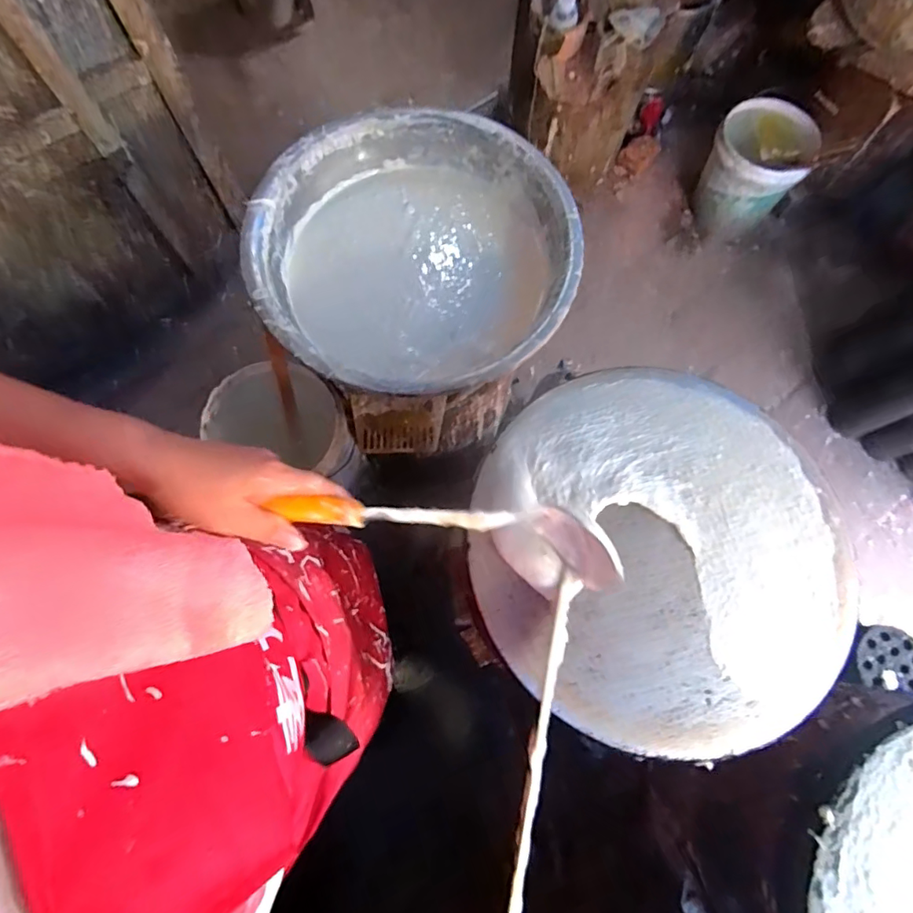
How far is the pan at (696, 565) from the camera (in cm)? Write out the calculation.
Endpoints: (663, 369), (663, 760)
Actual size ~ 38.1 cm
Apparent size = 760 - 369 = 391 px
Focal length ~ 520 px
Depth = focal length * actual size / apparent size = 520 * 38.1 / 391 = 50.7 cm
